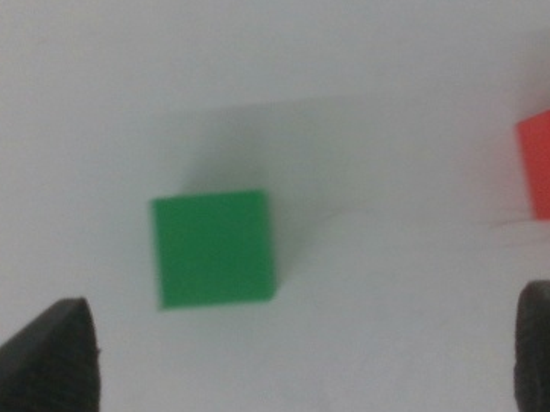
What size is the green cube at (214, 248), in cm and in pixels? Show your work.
Actual size ≈ 4.8 cm
Edge pixels: (157, 254), (269, 244)
Size in the image = √((269 - 157)² + (254 - 244)²) = 112 px
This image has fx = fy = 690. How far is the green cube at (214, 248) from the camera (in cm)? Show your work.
Distance from the camera = focal length · actual size / size in the image = 690 · 4.8 / 112 = 29.6 cm
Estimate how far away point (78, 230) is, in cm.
34.7
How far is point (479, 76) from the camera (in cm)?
34.5
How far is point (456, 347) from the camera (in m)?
0.333
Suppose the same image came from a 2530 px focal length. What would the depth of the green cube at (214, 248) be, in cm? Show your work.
Distance from the camera = focal length · actual size / size in the image = 2530 · 4.8 / 112 = 108.4 cm
